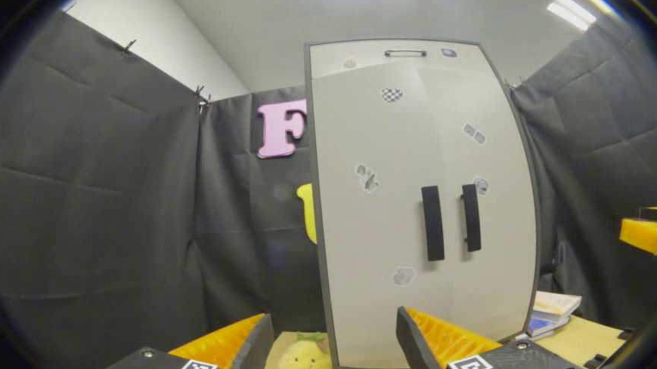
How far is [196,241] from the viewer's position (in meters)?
1.09

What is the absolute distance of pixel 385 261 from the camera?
1.545 ft

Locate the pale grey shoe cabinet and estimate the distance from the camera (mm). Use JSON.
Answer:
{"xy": [417, 206], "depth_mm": 469}

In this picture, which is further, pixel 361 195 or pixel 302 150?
pixel 302 150

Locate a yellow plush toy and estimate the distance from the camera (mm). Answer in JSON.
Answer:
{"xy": [306, 363], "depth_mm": 532}

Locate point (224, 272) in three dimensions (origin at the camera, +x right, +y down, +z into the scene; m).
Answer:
(-0.524, 0.494, 1.053)

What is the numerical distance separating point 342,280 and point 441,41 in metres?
0.87

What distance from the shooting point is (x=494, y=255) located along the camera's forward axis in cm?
42.9

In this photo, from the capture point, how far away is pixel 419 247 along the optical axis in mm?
455

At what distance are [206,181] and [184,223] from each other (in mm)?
294

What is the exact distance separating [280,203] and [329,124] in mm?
702

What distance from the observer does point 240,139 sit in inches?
50.82

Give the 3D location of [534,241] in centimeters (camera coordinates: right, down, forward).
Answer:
(51.5, 15.4, 42.7)

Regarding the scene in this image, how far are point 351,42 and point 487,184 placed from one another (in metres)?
0.63

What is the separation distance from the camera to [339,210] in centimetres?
52.9

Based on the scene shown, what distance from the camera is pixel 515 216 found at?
439 millimetres

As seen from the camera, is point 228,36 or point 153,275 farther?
point 228,36

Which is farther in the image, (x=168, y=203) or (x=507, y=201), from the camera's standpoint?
(x=168, y=203)

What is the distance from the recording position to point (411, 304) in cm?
43.7
